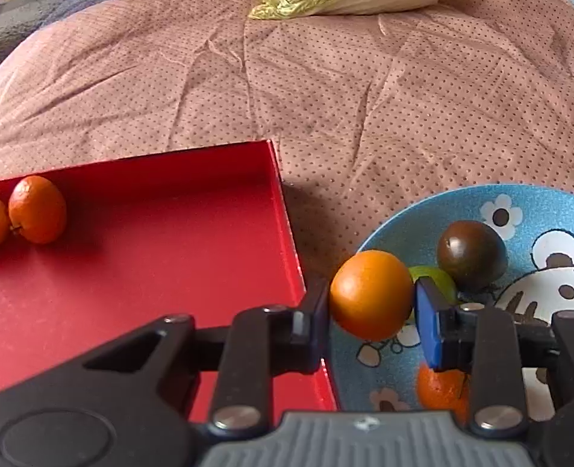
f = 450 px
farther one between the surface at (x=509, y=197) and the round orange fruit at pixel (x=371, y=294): the surface at (x=509, y=197)
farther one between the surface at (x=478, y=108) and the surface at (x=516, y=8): the surface at (x=516, y=8)
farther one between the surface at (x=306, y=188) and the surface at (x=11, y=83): the surface at (x=11, y=83)
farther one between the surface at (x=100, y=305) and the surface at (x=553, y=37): the surface at (x=553, y=37)
